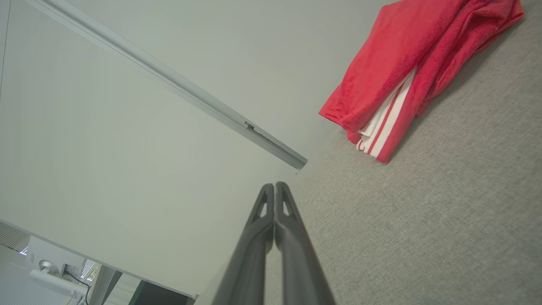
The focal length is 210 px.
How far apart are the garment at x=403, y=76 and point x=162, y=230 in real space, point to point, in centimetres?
About 99.7 centimetres.
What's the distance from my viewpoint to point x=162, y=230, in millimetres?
About 891 millimetres.
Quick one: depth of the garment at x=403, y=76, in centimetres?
About 23.1 centimetres.
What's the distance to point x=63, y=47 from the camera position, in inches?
About 25.1 inches.
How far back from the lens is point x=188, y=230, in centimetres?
About 89.1 centimetres.
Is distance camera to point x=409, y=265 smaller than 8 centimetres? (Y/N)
N.
